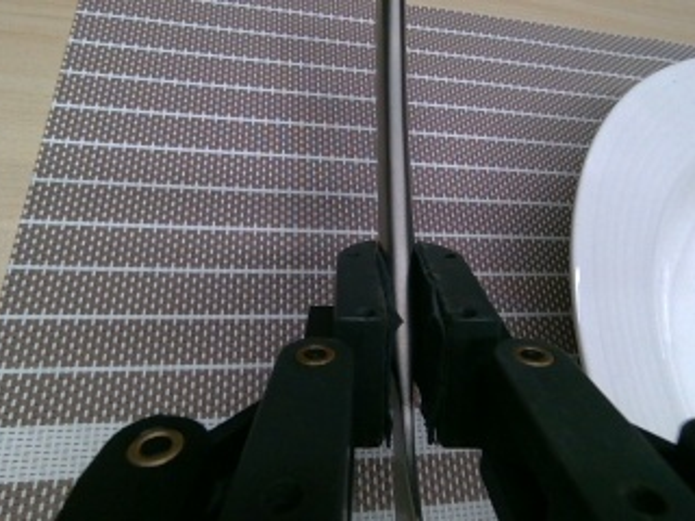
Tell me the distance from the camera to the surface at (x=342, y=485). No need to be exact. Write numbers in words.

Five centimetres

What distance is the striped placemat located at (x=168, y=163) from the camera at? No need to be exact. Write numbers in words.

Fourteen centimetres

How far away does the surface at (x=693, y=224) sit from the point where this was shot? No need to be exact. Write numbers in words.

Fourteen centimetres

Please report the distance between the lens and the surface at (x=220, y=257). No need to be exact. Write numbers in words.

Thirteen centimetres

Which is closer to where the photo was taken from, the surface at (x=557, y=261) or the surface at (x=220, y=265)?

The surface at (x=220, y=265)

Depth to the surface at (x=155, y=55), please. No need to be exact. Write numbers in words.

Fifteen centimetres

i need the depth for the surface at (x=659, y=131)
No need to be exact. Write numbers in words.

Thirteen centimetres

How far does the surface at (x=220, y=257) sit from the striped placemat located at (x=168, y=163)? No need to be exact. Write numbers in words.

Three centimetres

